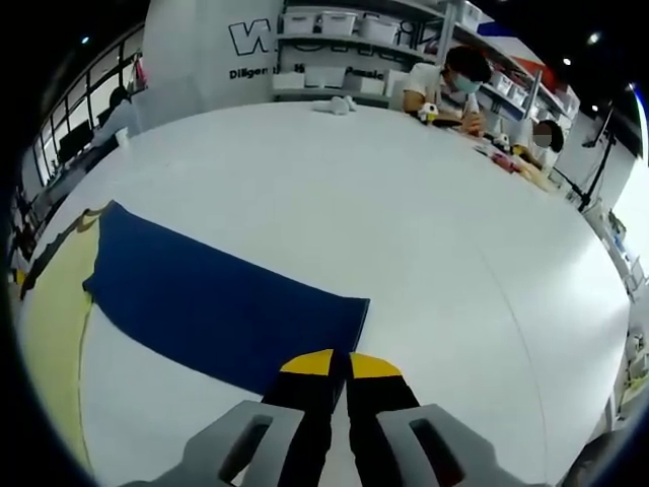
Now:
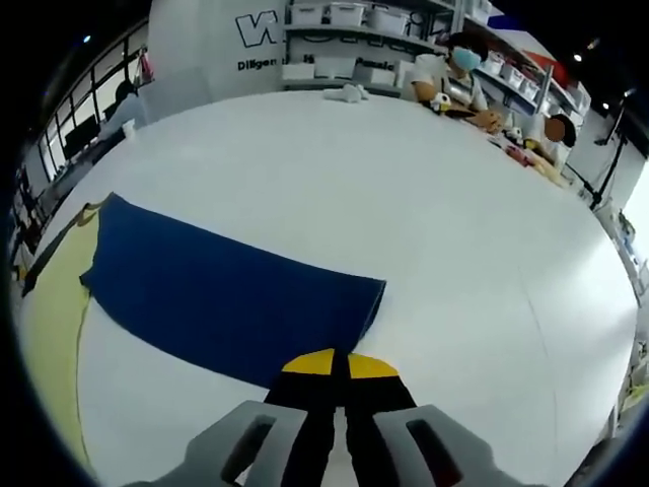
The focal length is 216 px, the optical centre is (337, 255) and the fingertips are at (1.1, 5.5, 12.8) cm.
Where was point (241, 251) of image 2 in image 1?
[234, 264]
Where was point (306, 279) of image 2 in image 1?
[296, 294]
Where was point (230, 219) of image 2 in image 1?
[222, 231]
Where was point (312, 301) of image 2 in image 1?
[301, 313]
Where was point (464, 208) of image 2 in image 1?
[447, 220]
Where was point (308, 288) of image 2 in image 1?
[296, 301]
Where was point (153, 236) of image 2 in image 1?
[150, 247]
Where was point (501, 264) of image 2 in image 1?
[484, 274]
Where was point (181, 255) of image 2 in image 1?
[177, 265]
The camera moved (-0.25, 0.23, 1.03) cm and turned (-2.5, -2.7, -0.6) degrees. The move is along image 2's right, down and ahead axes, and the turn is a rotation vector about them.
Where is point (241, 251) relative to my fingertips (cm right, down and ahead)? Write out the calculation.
Same point in image 1: (234, 264)
Lens distortion: small
With the camera's turn undone = (234, 264) rotated by (2.5, 2.7, 0.6) degrees = (246, 253)
Shift in x = 246 - 241 = 5 px, too small to triangulate
Estimated depth ~ 14.7 cm
Right of the camera ~ -7.1 cm
Down from the camera ~ -0.3 cm
From the fingertips = (right, down, depth) - fingertips = (-7.1, -0.3, 14.7) - (1.1, 5.5, 12.8) = (-8.2, -5.8, 1.9) cm
Between the fingers? no
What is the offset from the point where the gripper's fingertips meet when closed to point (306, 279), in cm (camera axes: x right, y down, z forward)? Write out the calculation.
Same point in image 1: (296, 294)
Lens distortion: small
With the camera's turn undone = (296, 294) rotated by (2.5, 2.7, 0.6) degrees = (306, 284)
Shift in y = 284 - 279 = 5 px, too small to triangulate
Estimated depth ~ 14.1 cm
Right of the camera = (x - centre x) * depth / focal length = (306 - 337) * 14.1 / 216 = -2.0 cm
Down from the camera = (y - centre y) * depth / focal length = (279 - 255) * 14.1 / 216 = 1.6 cm
From the fingertips = (right, down, depth) - fingertips = (-2.0, 1.6, 14.1) - (1.1, 5.5, 12.8) = (-3.1, -3.9, 1.3) cm
Between the fingers? no
